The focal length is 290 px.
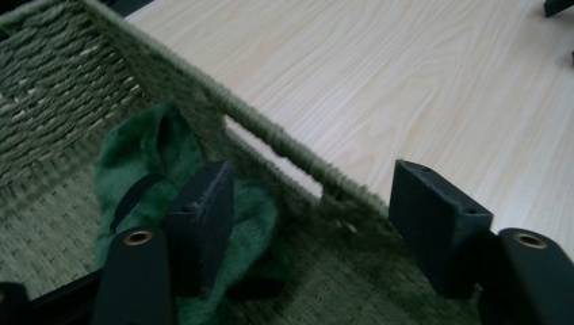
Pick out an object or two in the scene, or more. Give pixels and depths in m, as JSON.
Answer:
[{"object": "green plush cloth", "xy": [163, 148], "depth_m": 0.247}]

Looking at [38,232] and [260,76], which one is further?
[260,76]

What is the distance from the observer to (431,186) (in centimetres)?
8.0

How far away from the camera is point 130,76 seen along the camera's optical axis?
28.3 centimetres

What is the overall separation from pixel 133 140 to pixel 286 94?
154 millimetres

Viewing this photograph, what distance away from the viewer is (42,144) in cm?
26.0

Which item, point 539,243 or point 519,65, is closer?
point 539,243

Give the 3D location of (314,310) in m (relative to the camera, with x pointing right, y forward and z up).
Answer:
(0.020, 0.209, -0.105)

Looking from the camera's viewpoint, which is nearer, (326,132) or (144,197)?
(144,197)

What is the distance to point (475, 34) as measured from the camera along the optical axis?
0.357 meters

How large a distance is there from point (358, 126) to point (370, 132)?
13 mm

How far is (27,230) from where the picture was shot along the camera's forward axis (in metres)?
0.240

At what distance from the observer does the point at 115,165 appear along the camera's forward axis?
9.29 inches

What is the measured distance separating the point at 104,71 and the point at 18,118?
0.075 meters

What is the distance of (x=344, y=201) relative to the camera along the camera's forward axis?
139mm

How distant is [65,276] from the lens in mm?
221

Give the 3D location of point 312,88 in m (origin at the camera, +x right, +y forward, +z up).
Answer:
(0.027, 0.315, 0.079)

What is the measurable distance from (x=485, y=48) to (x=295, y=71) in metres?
0.228
